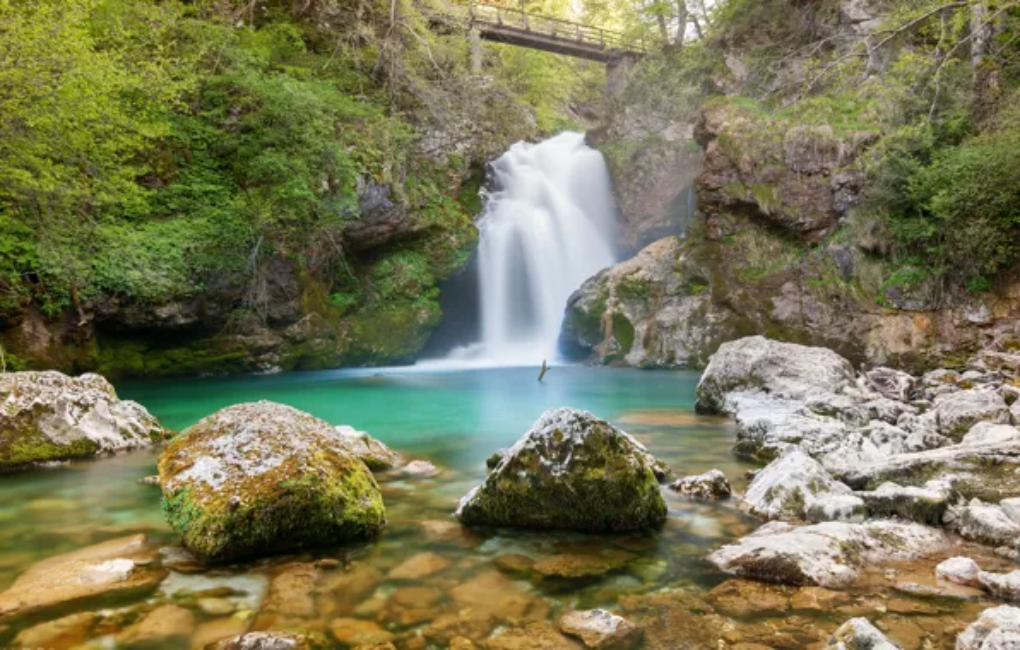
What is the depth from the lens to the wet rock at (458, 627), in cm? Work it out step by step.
Edge pixels: (423, 628), (494, 626)
Real size across the line of sight ≈ 33.7 cm
Size in the image = √((494 − 423)² + (628 − 626)²) = 71 px
Focal length ≈ 590 px
Distance = focal length × real size / size in the image = 590 × 33.7 / 71 = 280.0 cm
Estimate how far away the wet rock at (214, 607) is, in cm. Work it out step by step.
Edge pixels: (198, 606), (236, 606)
Real size across the line of sight ≈ 19.3 cm
Size in the image = 236 − 198 = 38 px
Distance = focal length × real size / size in the image = 590 × 19.3 / 38 = 299.7 cm
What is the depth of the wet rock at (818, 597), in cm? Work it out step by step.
Edge pixels: (790, 597), (847, 601)
Real size across the line of sight ≈ 28.4 cm
Size in the image = √((847 − 790)² + (601 − 597)²) = 57 px
Distance = focal length × real size / size in the image = 590 × 28.4 / 57 = 294.0 cm
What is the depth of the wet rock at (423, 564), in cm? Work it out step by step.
Edge pixels: (388, 577), (443, 556)
Real size across the line of sight ≈ 34.8 cm
Size in the image = √((443 − 388)² + (577 − 556)²) = 59 px
Distance = focal length × real size / size in the image = 590 × 34.8 / 59 = 348.0 cm
